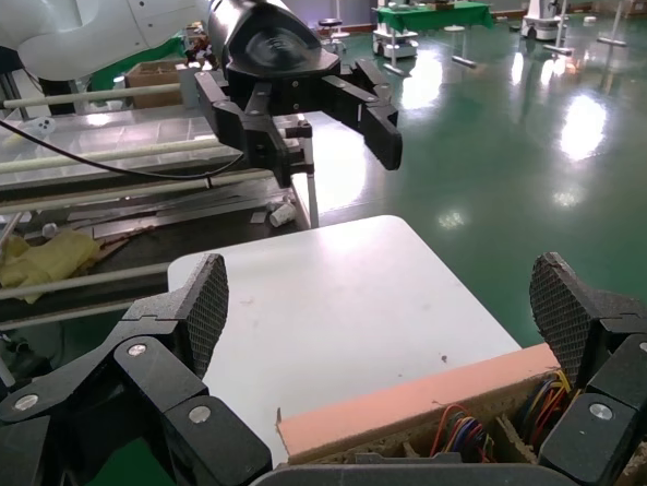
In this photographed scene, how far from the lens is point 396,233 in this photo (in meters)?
1.032

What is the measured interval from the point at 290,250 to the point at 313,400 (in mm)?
391

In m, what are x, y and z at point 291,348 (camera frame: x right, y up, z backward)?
(-0.050, -0.171, -0.773)

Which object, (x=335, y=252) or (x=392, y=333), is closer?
(x=392, y=333)

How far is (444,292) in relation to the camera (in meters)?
0.860

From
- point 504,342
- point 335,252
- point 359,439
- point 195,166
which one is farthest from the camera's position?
point 195,166

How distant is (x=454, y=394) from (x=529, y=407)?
0.224 feet

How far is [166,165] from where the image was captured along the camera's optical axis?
1.442 meters

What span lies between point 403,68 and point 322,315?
4551 mm

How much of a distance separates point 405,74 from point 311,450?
4740 millimetres

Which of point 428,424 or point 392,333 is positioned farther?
point 392,333

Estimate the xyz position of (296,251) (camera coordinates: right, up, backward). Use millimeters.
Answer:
(-55, -18, -1004)

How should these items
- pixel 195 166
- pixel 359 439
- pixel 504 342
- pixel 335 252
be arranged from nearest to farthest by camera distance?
pixel 359 439 < pixel 504 342 < pixel 335 252 < pixel 195 166

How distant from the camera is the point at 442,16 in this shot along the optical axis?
467.0 cm

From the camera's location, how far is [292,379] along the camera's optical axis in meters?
0.721

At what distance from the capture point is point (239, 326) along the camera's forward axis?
0.829 m

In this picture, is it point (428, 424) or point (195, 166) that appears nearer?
point (428, 424)

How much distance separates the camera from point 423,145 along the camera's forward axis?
3275 millimetres

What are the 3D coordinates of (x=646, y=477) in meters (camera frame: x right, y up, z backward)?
(0.260, -0.189, -0.367)

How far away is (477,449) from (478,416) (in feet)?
0.131

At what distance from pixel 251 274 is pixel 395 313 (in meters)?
0.300

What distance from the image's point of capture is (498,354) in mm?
730

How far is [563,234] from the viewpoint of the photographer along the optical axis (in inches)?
91.11
